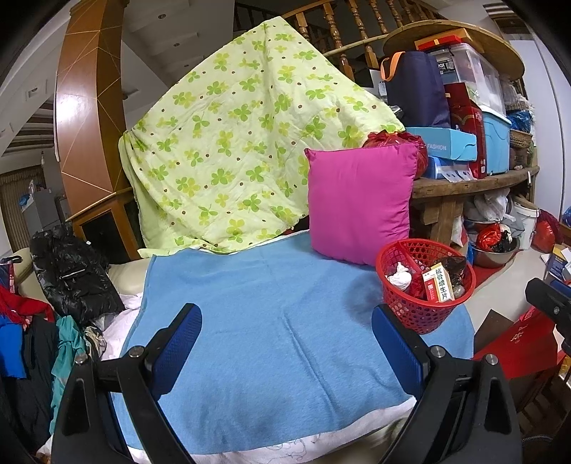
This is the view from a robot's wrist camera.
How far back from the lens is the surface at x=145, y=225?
Approximately 109.1 centimeters.

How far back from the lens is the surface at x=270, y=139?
Approximately 107.0 centimeters.

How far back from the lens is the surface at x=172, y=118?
Approximately 97.3 centimeters.

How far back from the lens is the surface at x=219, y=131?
Approximately 105.0 centimeters.

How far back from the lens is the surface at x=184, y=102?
Approximately 95.9 centimeters.

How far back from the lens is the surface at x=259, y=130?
Approximately 108.5 centimeters.

